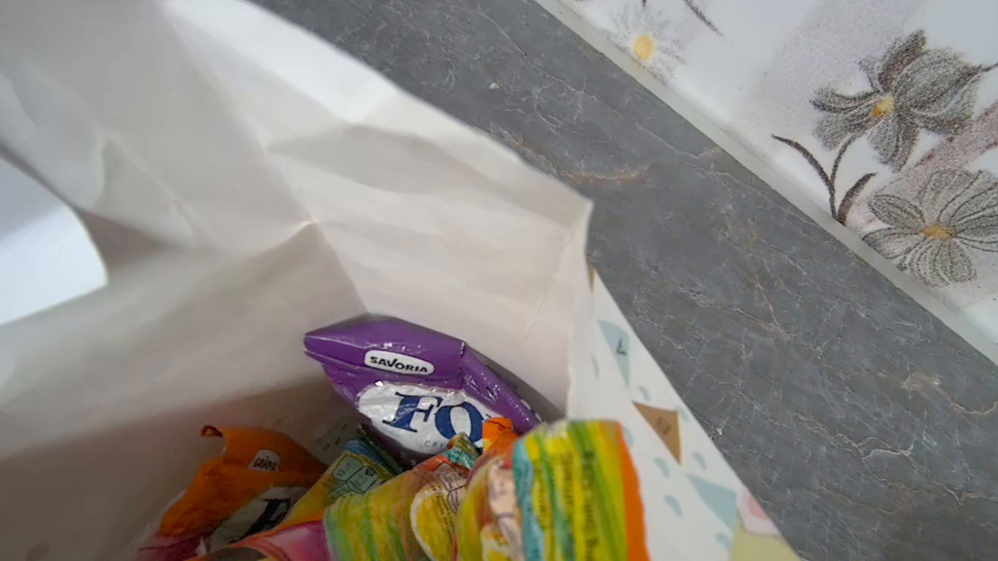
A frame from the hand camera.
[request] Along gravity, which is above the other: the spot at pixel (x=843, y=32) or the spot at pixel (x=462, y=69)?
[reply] It's the spot at pixel (x=843, y=32).
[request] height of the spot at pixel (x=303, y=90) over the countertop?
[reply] It's 9.6 in up.
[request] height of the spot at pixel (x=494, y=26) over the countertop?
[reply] Its height is 0.0 in.
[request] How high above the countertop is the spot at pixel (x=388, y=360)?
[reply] It's 5.5 in up.
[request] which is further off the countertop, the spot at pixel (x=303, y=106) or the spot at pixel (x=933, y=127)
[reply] It's the spot at pixel (x=303, y=106).
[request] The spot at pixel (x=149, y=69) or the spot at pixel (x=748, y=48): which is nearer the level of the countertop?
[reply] It's the spot at pixel (x=748, y=48).
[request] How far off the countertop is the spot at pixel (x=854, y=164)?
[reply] Its height is 0.9 in.
